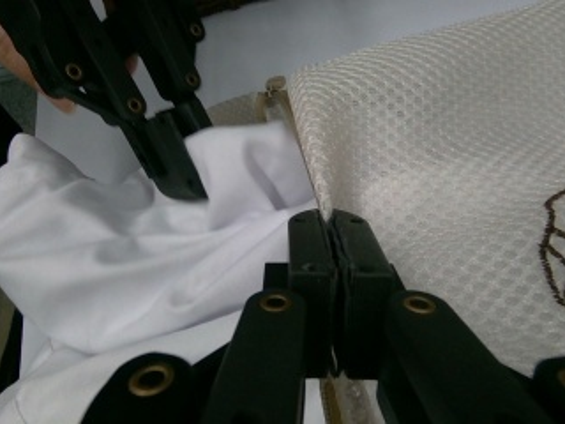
The range from the camera to point (474, 251) is 0.180 m.
Depth-wise, of the garment at (113, 257) and point (198, 50), the nearer is the garment at (113, 257).
Relative to the camera, point (288, 338) sits at a depth of 0.063 m.
From the viewpoint of this photo, point (279, 357) is 0.059 m away.
In the comparison between point (484, 184) and point (331, 302), the closer to the camera is point (331, 302).
In the real scene, point (288, 338) and the garment at (113, 257) are separated by 0.148 m, point to point.
As the crow flies, point (279, 357) to point (331, 302) is 0.024 m.
